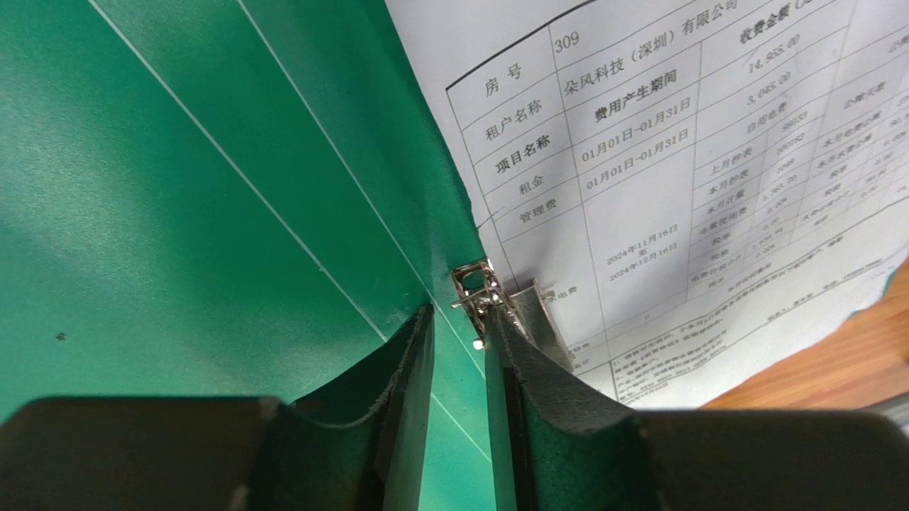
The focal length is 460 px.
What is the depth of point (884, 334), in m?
0.321
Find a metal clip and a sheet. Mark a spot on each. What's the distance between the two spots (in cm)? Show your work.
Metal clip: pixel (487, 295), depth ≈ 14.8 cm
Sheet: pixel (673, 132), depth ≈ 13.3 cm
Difference across the image ≈ 7.2 cm
Depth difference = 14.8 − 13.3 = 1.5 cm
Total distance = √(difference across the image² + depth difference²) = √(7.2² + 1.5²) = 7.4 cm
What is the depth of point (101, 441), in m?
0.031
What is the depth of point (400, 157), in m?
0.111
